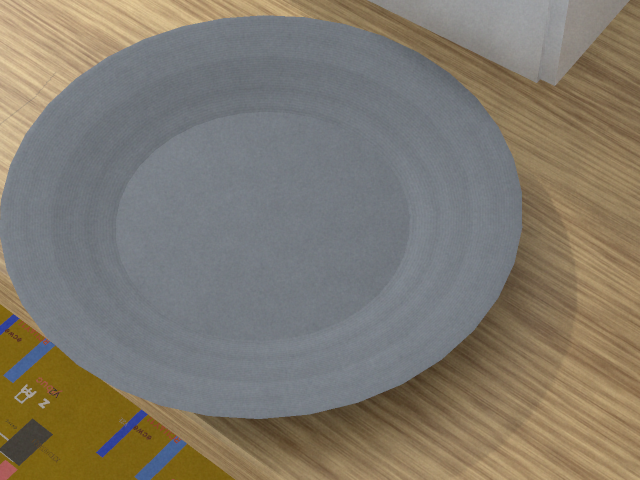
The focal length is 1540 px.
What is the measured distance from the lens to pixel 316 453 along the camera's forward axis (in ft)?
2.17

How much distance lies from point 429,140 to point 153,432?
2.457 feet

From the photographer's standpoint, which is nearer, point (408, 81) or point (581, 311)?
point (581, 311)

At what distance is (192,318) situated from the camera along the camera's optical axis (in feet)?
2.29

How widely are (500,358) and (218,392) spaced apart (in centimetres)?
12.8

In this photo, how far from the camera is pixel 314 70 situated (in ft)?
2.57

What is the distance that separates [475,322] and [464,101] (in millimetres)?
134

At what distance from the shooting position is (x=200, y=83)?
2.564ft

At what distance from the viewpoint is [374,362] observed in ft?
2.20

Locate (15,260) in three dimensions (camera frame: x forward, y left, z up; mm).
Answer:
(699, 138, -9)

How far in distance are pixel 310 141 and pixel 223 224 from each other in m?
0.07

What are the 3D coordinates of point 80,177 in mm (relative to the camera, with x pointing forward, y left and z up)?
(743, 115, 30)

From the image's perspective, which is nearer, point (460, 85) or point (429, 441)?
point (429, 441)

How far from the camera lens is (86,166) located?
0.75 meters

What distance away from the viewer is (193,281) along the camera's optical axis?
2.336 ft

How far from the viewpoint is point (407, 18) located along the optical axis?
2.704 feet

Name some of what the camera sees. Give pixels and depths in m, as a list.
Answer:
- plate (261, 217): 0.736 m

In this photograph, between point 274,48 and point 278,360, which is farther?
point 274,48
